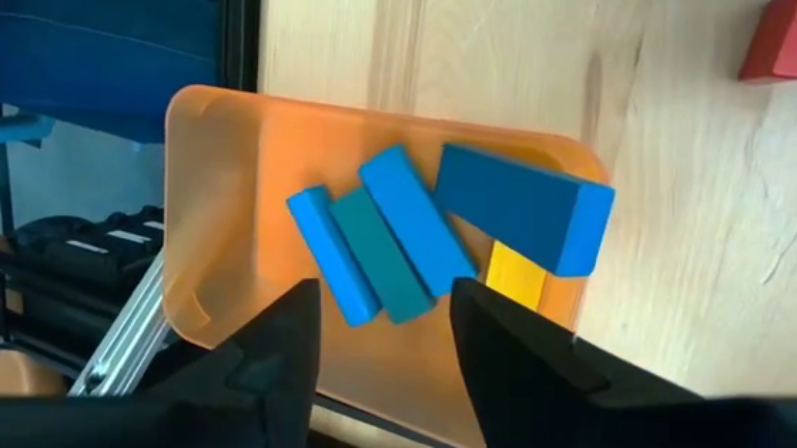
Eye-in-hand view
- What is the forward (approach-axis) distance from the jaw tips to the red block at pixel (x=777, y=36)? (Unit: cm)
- 7.2 cm
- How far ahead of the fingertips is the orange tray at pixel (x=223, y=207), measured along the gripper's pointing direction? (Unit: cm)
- 15.4 cm
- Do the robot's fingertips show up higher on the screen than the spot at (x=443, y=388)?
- yes
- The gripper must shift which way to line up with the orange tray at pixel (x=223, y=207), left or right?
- left
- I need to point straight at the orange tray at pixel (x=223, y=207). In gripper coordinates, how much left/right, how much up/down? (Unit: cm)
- 8.2 cm to the left, 2.9 cm down
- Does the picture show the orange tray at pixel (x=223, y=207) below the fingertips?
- no
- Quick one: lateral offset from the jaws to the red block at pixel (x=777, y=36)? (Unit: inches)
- 5.3 in to the right
